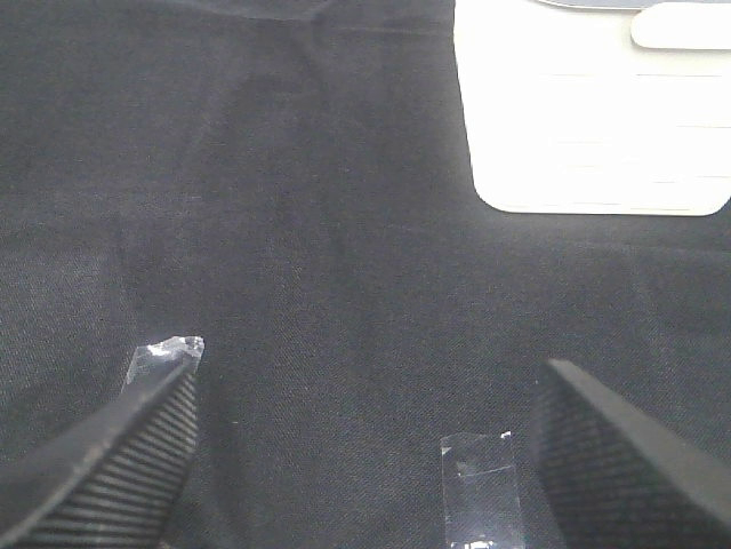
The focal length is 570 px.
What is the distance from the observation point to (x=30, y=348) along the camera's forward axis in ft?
1.304

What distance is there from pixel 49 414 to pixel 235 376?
0.117 m

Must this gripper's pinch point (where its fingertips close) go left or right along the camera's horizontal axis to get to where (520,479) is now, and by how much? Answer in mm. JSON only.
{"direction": "right", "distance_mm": 94}

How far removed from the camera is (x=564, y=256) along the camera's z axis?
1.515ft

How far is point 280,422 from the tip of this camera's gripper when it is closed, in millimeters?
268

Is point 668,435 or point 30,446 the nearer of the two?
point 668,435

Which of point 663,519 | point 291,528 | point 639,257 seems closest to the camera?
point 663,519

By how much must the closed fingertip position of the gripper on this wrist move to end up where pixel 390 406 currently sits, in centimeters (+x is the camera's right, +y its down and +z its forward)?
(1.6, 6.9, 25.9)

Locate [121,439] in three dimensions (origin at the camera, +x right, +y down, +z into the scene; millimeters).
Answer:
(-36, 27, 86)

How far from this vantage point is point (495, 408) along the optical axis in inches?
14.97

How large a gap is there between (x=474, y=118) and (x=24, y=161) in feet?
1.316

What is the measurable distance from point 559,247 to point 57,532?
17.57 inches

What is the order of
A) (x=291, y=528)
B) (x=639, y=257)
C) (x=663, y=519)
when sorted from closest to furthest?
(x=663, y=519) → (x=291, y=528) → (x=639, y=257)

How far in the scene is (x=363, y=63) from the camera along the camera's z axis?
62.0cm

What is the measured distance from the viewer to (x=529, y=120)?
454mm

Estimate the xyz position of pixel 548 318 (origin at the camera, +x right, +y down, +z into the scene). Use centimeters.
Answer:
(13.6, 4.7, 42.5)

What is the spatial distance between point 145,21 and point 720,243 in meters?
0.628

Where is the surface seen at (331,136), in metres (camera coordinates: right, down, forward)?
(-0.032, -0.113, 0.545)

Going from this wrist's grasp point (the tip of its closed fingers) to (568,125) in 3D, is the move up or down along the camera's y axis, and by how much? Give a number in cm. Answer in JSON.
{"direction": "up", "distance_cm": 13.0}

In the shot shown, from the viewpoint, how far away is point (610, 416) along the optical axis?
0.304 ft

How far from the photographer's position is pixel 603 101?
0.414 metres

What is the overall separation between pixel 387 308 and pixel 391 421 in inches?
3.43

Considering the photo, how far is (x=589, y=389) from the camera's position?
10.3cm

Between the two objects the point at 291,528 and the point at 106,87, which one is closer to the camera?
the point at 291,528

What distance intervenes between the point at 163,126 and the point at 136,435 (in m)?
0.505

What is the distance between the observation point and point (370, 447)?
36.2 centimetres
